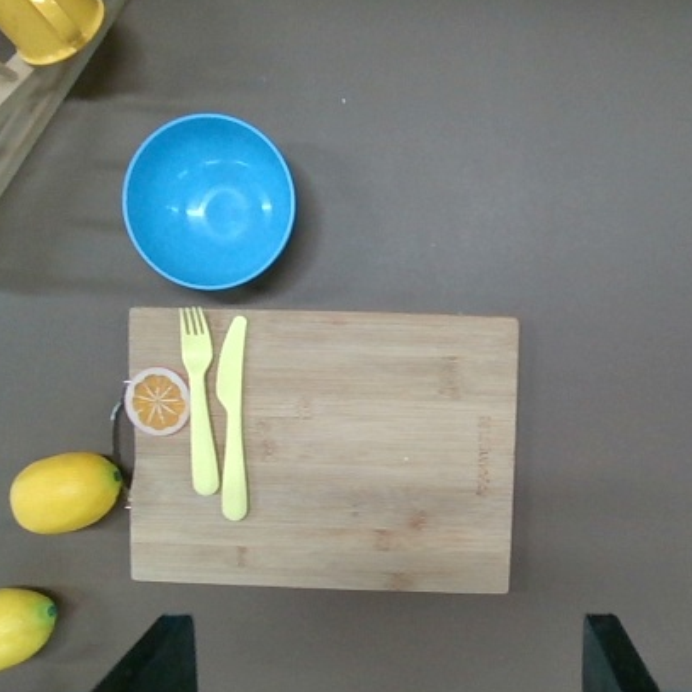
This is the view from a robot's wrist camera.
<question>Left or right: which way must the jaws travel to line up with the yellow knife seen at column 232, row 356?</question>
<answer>left</answer>
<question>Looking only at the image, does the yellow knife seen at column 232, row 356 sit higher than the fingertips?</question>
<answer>Yes</answer>
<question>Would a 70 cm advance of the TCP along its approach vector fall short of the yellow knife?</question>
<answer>No</answer>
